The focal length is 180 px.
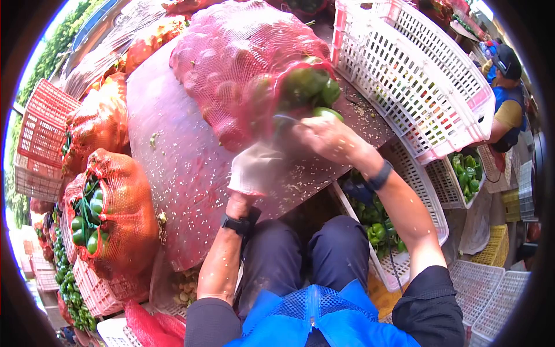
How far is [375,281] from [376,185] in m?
0.681

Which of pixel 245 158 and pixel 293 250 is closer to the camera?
pixel 245 158

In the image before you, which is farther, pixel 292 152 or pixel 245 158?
pixel 292 152

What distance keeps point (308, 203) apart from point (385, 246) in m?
0.422

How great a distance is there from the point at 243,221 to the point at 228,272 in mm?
114

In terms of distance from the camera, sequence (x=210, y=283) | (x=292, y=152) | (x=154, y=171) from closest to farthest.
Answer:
(x=210, y=283) < (x=292, y=152) < (x=154, y=171)

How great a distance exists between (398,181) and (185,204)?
0.567 meters

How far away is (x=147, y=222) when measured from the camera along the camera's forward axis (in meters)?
0.371

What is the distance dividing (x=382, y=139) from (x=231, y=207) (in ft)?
1.520

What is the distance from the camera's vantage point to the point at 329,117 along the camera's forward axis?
0.981 ft

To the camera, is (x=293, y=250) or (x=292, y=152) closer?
(x=293, y=250)

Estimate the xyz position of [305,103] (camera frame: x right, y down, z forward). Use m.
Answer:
(0.087, -0.204, 0.462)

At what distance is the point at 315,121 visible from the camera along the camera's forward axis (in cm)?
30.0

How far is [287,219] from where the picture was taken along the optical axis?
2.648ft

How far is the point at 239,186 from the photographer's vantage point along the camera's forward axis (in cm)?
33.8

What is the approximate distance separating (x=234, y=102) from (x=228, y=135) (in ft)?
0.250

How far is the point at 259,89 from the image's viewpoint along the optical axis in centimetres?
30.8

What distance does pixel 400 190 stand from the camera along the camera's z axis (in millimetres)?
266

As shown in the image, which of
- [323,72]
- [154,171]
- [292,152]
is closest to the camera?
[323,72]

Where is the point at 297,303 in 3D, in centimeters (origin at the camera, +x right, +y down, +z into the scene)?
(4.6, 25.2, 28.7)

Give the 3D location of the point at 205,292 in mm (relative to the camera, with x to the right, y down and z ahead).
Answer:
(-142, 238, 290)

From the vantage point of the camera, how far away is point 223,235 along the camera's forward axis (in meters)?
0.331

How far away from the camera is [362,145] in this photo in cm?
28.5
